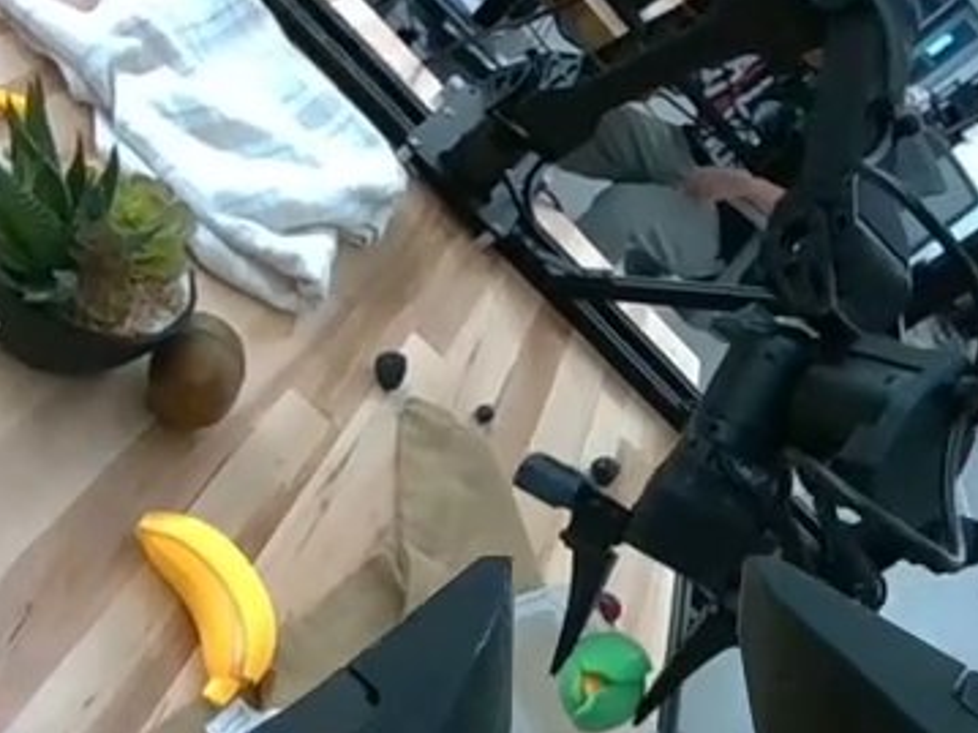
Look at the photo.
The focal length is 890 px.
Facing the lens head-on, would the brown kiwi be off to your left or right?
right

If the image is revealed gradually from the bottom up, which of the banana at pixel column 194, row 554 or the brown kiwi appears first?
the banana

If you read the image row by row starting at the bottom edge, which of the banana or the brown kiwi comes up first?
the banana

